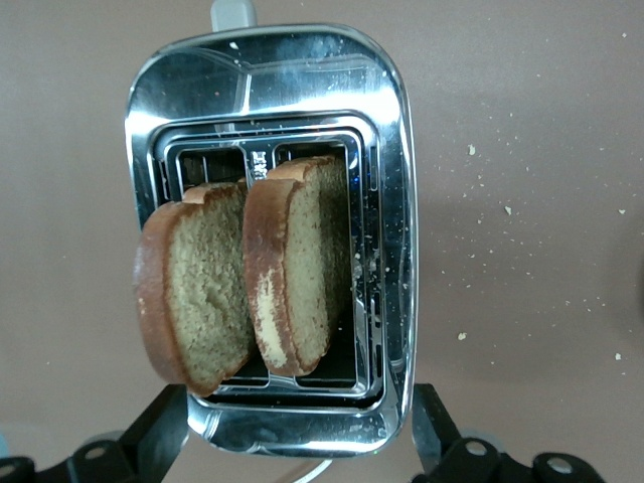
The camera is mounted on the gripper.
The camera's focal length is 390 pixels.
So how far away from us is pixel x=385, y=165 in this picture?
189 millimeters
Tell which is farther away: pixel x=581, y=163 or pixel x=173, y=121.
Pixel x=581, y=163
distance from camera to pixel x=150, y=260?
170 millimeters
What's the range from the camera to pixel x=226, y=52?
185 millimeters
